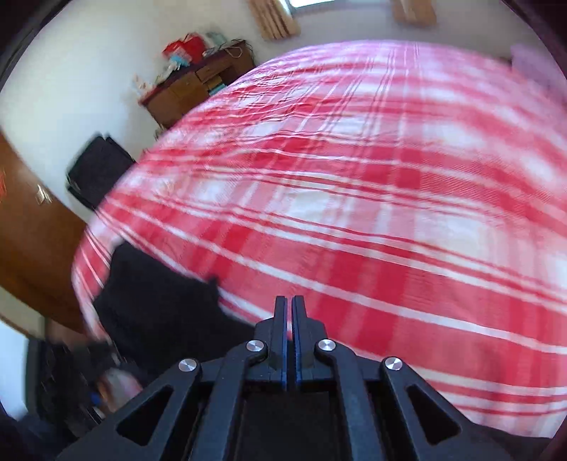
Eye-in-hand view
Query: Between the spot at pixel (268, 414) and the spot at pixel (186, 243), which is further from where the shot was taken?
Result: spot at pixel (186, 243)
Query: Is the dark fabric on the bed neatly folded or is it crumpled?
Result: It looks crumpled rather than neatly folded.
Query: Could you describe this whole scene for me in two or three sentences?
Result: A bed with a red and white patterned cover fills most of the view, with dark, crumpled fabric lying along its near side. A black gripper reaches in from the bottom edge, and a small brown wooden piece of furniture with things on top stands beyond the far corner of the bed. The wide-angle view is somewhat blurry around the edges.
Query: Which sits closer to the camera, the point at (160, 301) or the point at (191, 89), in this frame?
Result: point at (160, 301)
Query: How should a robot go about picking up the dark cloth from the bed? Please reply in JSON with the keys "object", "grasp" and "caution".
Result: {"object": "dark cloth", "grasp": "pinch a raised fold between the gripper fingers and lift slowly", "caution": "avoid catching the red and white bed cover underneath"}
